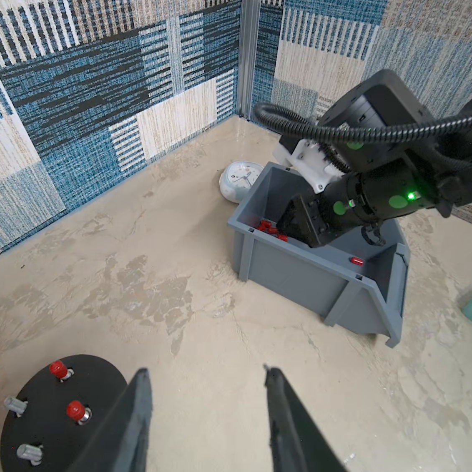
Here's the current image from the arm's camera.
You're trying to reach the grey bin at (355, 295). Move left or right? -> Right.
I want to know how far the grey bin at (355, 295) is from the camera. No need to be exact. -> 13 in.
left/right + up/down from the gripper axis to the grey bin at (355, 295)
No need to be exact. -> Right 7 in; down 5 in.
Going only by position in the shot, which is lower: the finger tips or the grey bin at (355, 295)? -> The finger tips.
